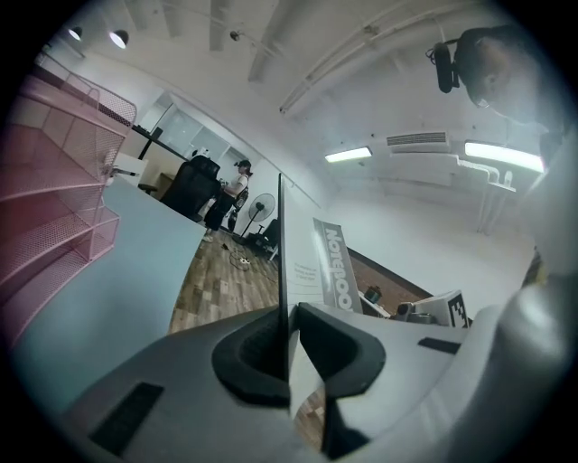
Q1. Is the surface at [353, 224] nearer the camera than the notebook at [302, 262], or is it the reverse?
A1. I'd say the notebook at [302, 262].

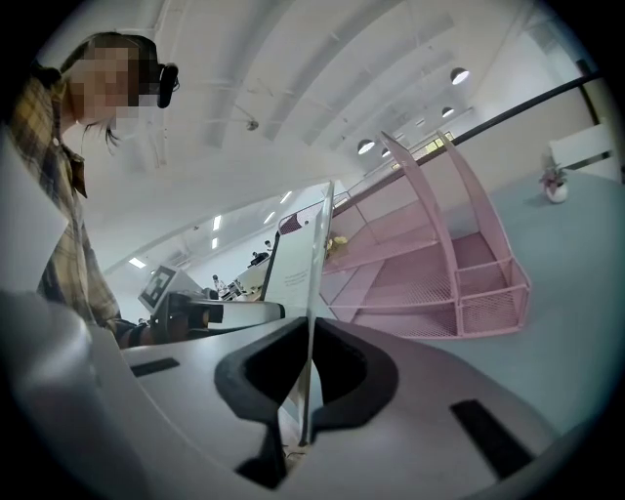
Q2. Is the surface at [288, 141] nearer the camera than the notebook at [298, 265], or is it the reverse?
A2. I'd say the notebook at [298, 265].

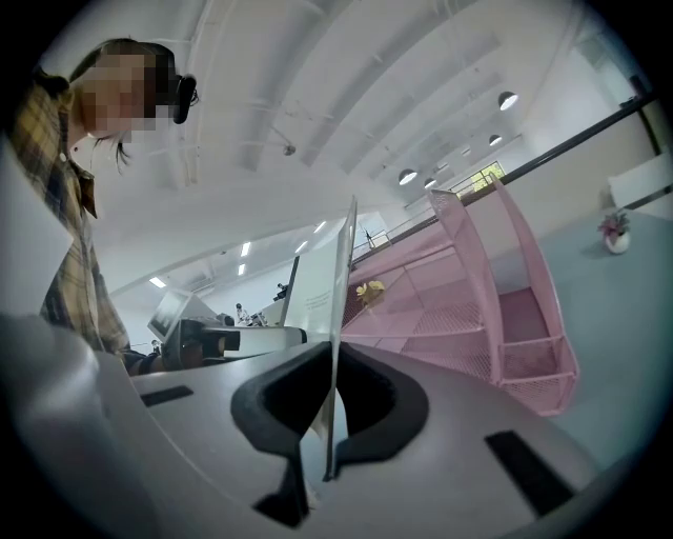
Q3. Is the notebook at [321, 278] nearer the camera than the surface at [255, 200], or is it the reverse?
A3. I'd say the notebook at [321, 278].

